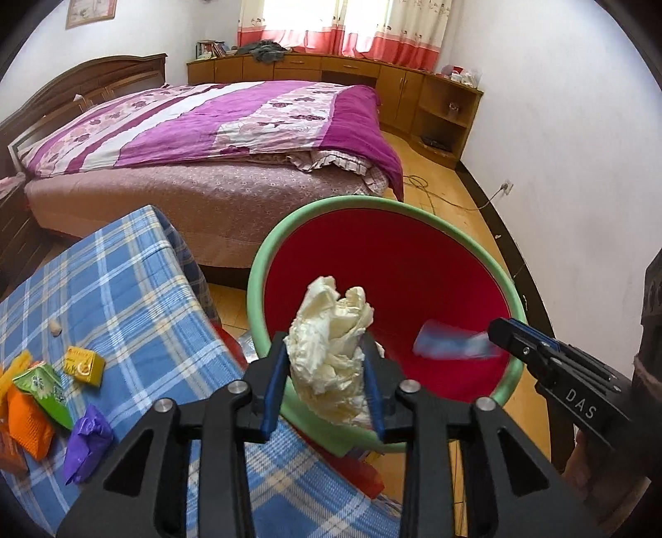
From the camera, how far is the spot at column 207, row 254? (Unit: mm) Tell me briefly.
The spot at column 207, row 254 lies at roughly 688 millimeters from the camera.

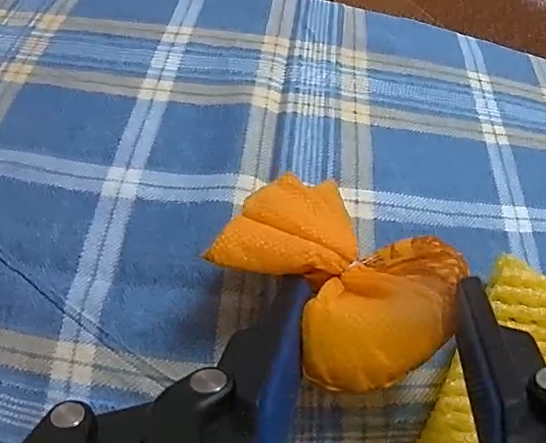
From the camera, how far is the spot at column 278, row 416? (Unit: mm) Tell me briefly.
The spot at column 278, row 416 lies at roughly 85 millimeters from the camera.

